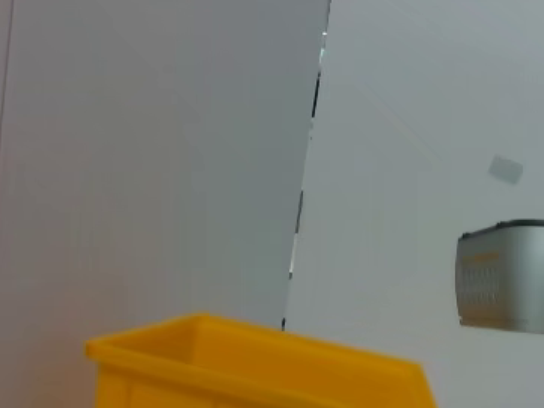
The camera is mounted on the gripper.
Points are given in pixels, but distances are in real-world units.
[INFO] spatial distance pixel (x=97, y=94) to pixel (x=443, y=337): 0.432 m
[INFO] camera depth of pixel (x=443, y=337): 0.889 m
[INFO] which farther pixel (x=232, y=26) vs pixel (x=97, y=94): pixel (x=232, y=26)
